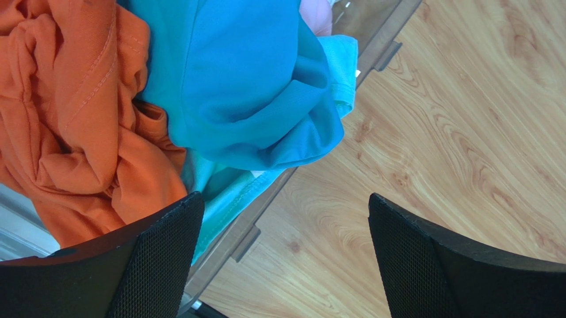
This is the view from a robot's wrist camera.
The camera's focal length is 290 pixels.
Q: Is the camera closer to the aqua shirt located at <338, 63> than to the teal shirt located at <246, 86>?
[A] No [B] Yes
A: A
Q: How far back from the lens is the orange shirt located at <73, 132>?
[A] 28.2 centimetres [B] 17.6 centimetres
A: B
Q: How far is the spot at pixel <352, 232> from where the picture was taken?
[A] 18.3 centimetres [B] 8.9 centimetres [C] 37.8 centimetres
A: C
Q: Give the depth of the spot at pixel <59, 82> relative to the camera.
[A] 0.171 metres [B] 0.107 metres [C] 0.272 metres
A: A
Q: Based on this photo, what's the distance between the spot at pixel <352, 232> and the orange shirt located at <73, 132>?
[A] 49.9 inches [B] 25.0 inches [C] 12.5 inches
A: C
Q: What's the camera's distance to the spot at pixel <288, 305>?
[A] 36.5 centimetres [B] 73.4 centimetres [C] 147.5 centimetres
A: A
